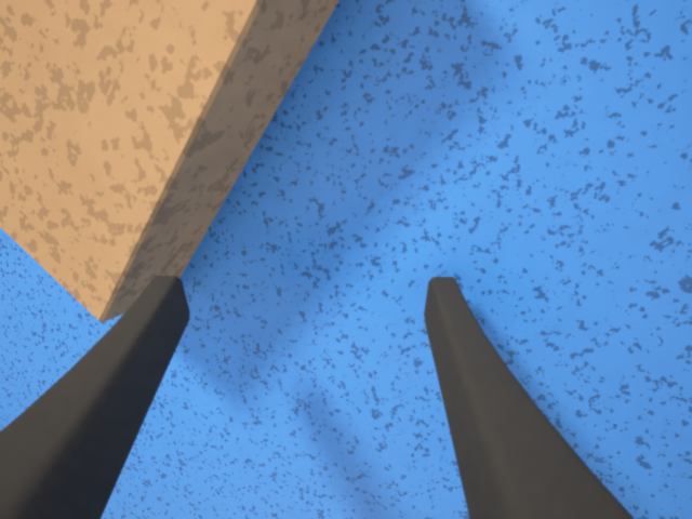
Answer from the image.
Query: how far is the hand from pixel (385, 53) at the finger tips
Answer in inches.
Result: 2.6
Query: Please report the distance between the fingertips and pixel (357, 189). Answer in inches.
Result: 1.3
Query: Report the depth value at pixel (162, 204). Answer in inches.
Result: 4.1
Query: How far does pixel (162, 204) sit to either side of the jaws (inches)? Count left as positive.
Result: 1.4
